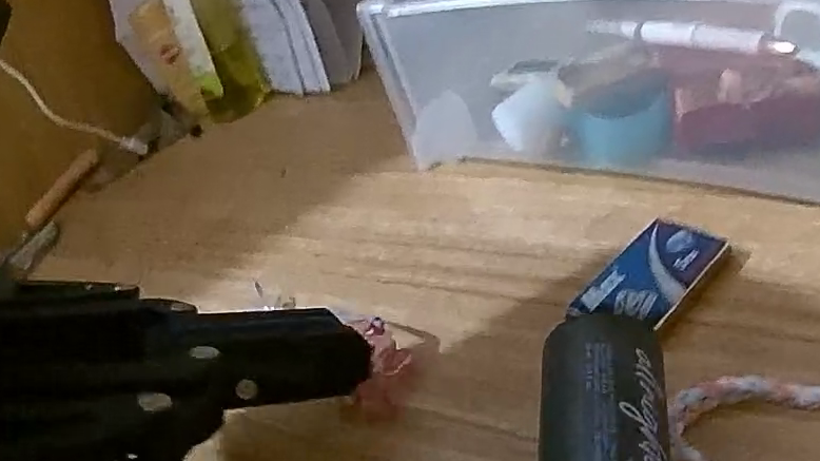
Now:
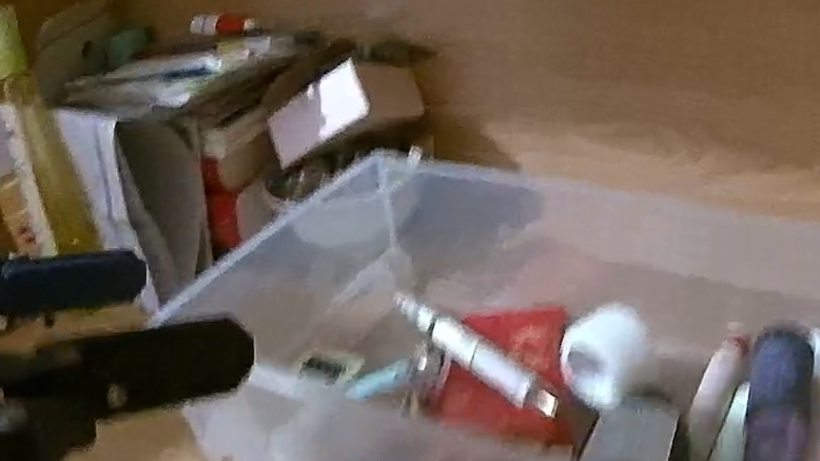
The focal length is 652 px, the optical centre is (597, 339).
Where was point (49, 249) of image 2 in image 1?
[198, 55]
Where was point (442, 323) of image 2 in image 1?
[648, 25]
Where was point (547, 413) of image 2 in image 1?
[784, 52]
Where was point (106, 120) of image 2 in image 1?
out of view
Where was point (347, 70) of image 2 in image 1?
out of view
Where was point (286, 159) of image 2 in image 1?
out of view
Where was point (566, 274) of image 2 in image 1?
out of view
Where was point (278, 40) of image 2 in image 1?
out of view
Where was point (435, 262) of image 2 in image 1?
out of view
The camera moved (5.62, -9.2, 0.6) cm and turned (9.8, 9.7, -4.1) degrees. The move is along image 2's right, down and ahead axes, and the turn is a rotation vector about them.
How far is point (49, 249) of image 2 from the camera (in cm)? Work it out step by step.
Match in image 1: (198, 55)
Lens distortion: too large to triangulate
Depth ≈ 31.1 cm
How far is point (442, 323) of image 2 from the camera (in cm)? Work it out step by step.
Match in image 1: (648, 25)
Lens distortion: too large to triangulate
Depth ≈ 29.7 cm
